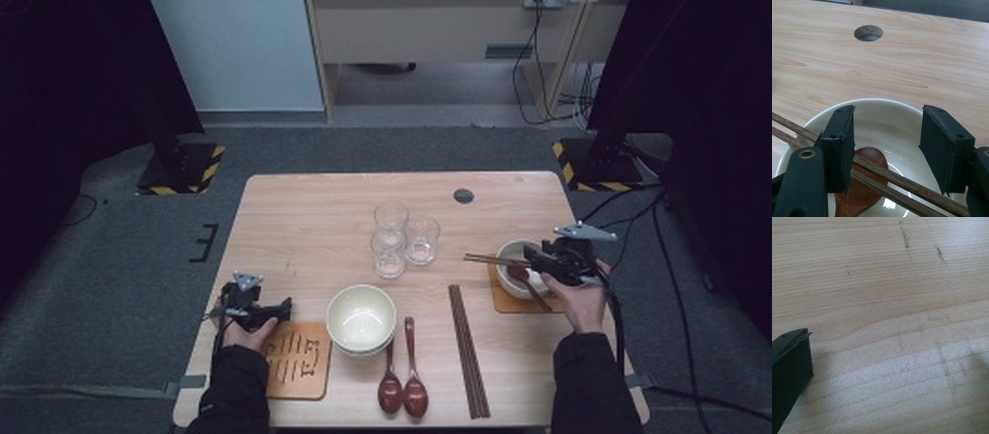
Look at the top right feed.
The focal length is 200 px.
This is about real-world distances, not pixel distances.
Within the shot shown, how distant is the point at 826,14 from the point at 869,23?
0.289ft

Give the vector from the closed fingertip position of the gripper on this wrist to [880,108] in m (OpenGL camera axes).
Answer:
(-0.003, 0.006, -0.046)

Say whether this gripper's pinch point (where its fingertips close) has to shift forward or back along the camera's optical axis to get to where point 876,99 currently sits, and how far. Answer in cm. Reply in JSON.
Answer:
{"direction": "forward", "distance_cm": 4.4}

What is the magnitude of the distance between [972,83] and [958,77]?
20 millimetres

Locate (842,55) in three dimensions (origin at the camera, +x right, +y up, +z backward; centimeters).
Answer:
(-5.7, 8.0, -29.6)

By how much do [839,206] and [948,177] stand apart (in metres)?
0.080

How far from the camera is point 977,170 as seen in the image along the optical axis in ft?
0.227

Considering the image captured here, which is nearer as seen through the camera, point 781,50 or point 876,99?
point 876,99

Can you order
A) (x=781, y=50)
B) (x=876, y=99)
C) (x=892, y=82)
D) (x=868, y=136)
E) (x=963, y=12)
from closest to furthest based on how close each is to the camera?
(x=876, y=99) < (x=868, y=136) < (x=892, y=82) < (x=781, y=50) < (x=963, y=12)

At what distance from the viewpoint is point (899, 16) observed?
1.187ft

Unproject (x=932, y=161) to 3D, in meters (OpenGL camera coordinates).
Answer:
(0.025, -0.025, -0.095)

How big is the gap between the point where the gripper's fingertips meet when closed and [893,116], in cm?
4.9

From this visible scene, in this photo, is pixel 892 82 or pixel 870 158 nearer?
pixel 870 158

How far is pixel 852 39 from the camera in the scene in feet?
1.054

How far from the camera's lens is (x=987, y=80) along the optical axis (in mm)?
265

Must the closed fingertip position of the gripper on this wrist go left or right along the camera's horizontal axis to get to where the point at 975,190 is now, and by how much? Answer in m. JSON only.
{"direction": "right", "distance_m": 0.031}

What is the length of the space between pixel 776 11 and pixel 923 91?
0.339 m

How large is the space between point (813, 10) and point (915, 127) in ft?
1.133

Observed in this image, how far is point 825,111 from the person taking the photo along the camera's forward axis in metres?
0.143

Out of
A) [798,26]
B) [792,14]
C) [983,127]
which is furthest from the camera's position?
[792,14]

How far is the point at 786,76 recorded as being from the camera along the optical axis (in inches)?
10.64

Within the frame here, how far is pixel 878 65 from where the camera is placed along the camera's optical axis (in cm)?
28.3

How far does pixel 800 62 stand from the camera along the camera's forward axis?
28.7 cm

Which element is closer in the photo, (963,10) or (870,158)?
(870,158)

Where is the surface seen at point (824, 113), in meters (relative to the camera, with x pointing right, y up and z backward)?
(-0.041, -0.004, -0.143)

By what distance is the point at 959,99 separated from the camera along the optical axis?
9.67 inches

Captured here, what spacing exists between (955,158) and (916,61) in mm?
231
